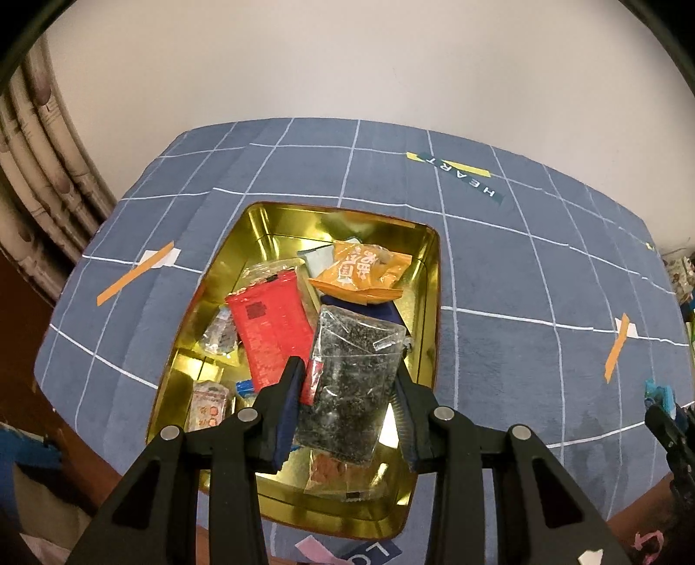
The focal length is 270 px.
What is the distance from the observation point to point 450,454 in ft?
0.189

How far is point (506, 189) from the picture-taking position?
0.328m

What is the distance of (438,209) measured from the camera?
29.6 centimetres

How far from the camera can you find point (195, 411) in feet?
0.528

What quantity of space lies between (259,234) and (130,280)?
0.587 feet

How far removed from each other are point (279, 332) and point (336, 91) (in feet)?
1.411

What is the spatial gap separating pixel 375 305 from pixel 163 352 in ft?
0.654

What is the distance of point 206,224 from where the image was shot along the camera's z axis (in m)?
0.280

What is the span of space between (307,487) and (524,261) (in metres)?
0.312

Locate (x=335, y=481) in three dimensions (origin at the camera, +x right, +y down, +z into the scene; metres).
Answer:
(-0.007, 0.123, 0.147)

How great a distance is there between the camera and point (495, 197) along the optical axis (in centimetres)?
31.7

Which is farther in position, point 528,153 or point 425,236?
point 528,153

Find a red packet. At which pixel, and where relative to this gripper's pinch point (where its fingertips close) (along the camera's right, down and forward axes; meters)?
[272,335], offset (-0.051, -0.007, 0.050)

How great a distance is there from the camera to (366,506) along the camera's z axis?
150 mm

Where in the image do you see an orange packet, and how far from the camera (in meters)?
(361, 272), 0.193 meters

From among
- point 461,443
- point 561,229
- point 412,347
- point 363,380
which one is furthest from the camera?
point 561,229

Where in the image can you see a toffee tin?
[428, 304]

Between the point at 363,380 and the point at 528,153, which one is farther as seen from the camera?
the point at 528,153

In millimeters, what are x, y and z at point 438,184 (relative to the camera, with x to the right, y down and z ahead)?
(123, -148, 322)

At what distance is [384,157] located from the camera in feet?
1.152
